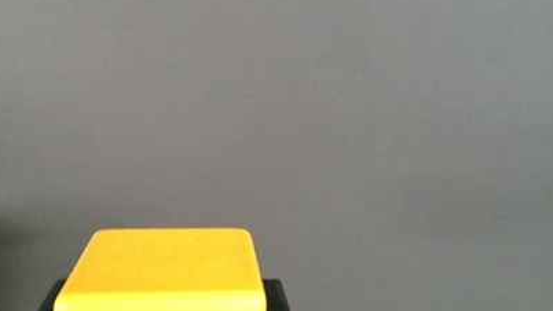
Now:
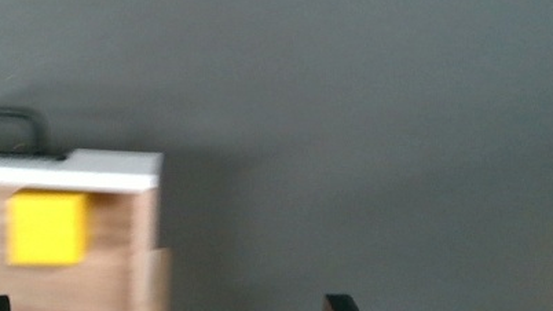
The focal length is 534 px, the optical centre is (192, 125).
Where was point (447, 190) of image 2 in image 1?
hidden
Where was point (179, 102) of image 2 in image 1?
out of view
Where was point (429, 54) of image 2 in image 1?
[213, 173]
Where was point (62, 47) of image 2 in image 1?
out of view
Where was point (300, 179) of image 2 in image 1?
[68, 263]
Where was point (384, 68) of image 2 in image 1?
[165, 177]
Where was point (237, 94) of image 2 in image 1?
[17, 171]
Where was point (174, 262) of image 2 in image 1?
out of view
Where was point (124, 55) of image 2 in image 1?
out of view
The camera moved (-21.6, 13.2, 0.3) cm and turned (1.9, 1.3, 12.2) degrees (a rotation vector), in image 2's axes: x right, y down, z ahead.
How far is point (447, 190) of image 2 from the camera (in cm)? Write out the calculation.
Same point in image 1: hidden, so can't triangulate
Depth ≈ 55.0 cm
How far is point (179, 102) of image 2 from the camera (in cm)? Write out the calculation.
Same point in image 1: out of view, so can't triangulate
Depth ≈ 52.3 cm
